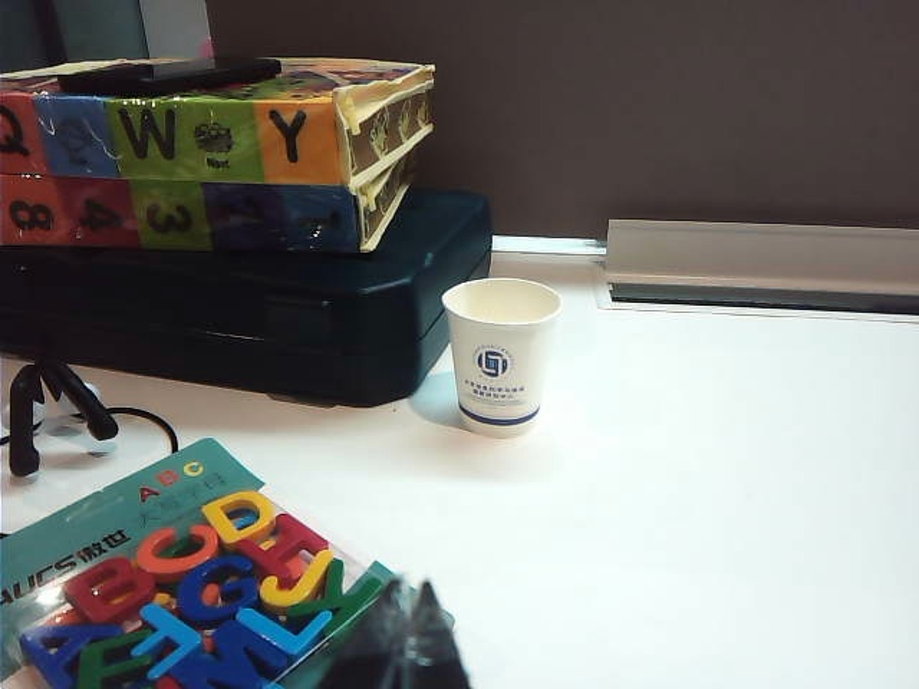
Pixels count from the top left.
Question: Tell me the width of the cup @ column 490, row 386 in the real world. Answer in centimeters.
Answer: The width across the cup @ column 490, row 386 works out to 5.9 cm.

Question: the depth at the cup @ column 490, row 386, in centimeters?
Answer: The z-distance from the camera to the cup @ column 490, row 386 is 39.7 cm.

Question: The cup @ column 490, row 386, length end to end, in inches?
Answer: Physically, the cup @ column 490, row 386 is about 4.1 in in length.

